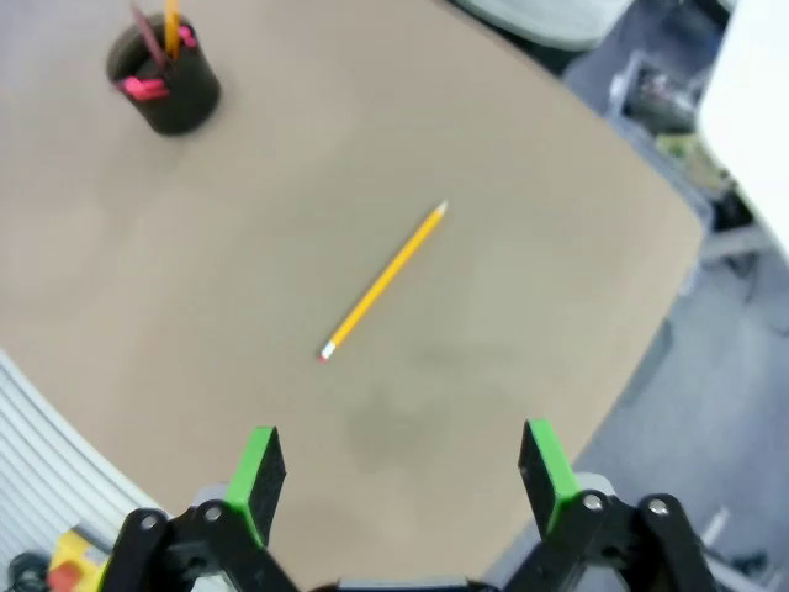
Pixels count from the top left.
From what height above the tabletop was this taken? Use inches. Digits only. 13.3
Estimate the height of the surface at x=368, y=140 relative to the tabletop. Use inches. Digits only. 0.0
